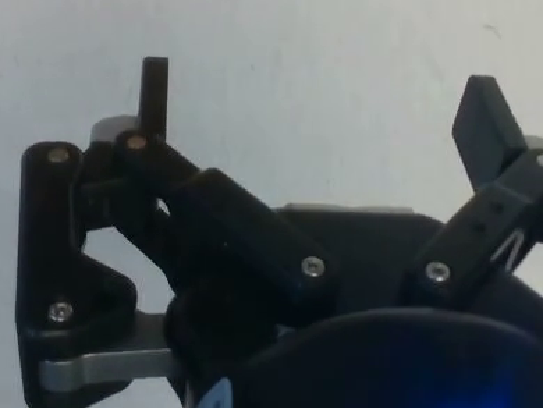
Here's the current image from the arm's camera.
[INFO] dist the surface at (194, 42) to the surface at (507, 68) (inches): 7.9
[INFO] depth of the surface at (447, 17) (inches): 20.7
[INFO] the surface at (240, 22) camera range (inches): 20.4
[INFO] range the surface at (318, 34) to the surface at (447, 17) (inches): 3.1
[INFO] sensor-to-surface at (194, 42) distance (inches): 20.7
